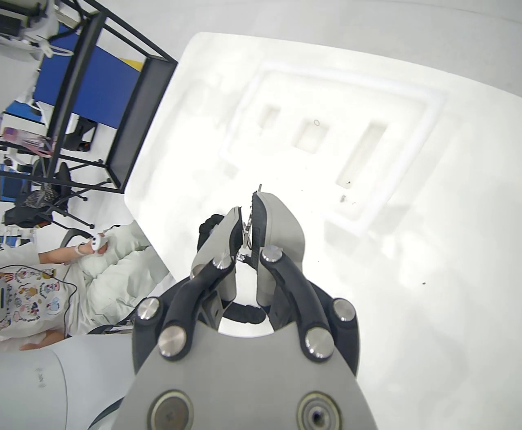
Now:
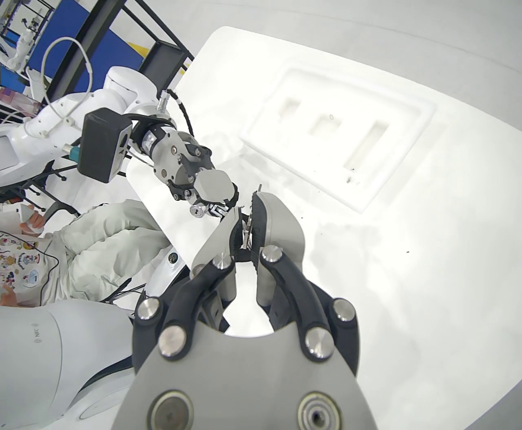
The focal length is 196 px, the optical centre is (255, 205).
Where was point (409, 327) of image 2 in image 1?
[427, 371]
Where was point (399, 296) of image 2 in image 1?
[414, 335]
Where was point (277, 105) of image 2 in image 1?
[256, 115]
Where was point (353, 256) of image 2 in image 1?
[357, 286]
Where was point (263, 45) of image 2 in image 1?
[238, 47]
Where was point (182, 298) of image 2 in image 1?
on the gripper
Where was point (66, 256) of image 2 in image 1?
[84, 281]
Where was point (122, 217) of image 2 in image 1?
[130, 238]
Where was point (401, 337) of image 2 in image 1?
[418, 382]
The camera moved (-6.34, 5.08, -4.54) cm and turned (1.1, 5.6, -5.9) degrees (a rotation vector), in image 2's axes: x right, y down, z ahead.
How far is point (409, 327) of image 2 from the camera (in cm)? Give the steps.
Match in image 1: (427, 371)
Lens distortion: too large to triangulate
Depth ~ 28.4 cm
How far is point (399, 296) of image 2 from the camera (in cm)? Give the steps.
Match in image 1: (414, 335)
Lens distortion: too large to triangulate
Depth ~ 29.8 cm
